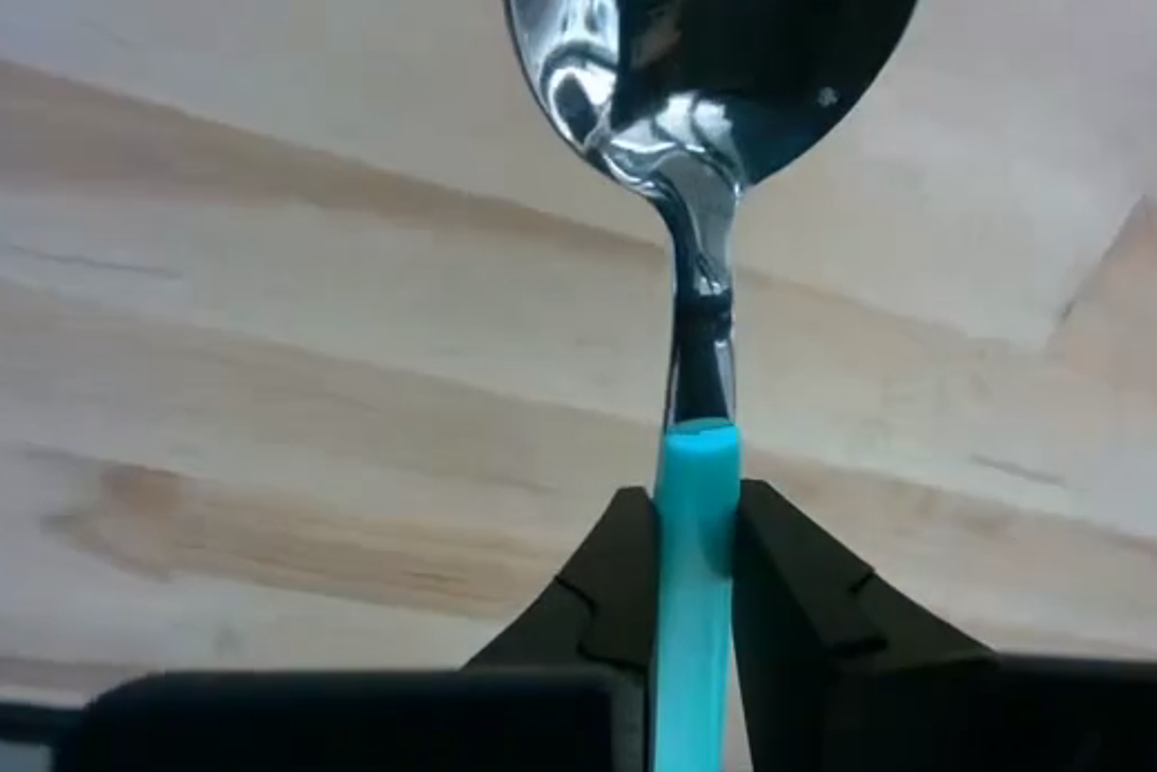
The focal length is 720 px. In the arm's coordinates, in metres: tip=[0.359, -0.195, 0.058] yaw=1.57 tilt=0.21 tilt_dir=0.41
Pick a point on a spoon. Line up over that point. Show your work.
Spoon: pixel (698, 315)
Going straight down, the gripper lands at: (634, 311)
Error right in the image ≈ 0.001 m
Error up in the image ≈ 0.033 m
Image right, in the arm's axes = (cos(yaw), sin(yaw)) = (cos(1.57), sin(1.57)) = (0.001, 1.000)
Image up, in the arm's axes = (-sin(yaw), cos(yaw)) = (-1.000, 0.001)
Move = error right × image right + error up × image up = 0.001 × (0.001, 1.000) + 0.033 × (-1.000, 0.001) = (-0.033, 0.001) m
New position = tip + move = (0.359, -0.195) + (-0.033, 0.001) = (0.326, -0.194) m
Length of the move = √((-0.033)² + 0.001²) = 0.033 m
Lined up before moving (within 0.02 m)? 0.033 ≥ 0.02, so no
